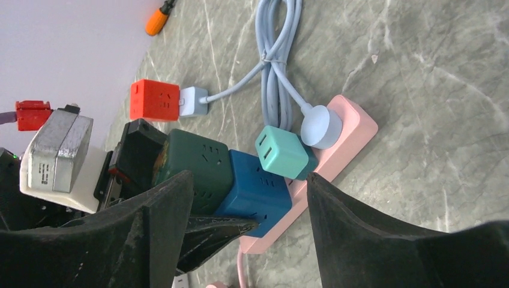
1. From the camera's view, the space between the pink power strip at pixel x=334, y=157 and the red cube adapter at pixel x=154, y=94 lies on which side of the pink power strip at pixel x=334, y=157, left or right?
Left.
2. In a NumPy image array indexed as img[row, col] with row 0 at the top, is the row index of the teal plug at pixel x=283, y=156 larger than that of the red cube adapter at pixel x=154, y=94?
Yes.
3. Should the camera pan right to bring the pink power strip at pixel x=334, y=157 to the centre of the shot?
Yes.
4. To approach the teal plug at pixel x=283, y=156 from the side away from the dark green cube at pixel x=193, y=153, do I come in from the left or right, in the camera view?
Right.
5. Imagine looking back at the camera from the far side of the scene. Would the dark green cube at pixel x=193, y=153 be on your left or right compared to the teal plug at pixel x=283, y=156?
Right.
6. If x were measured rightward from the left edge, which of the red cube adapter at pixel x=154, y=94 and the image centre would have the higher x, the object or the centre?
The centre.
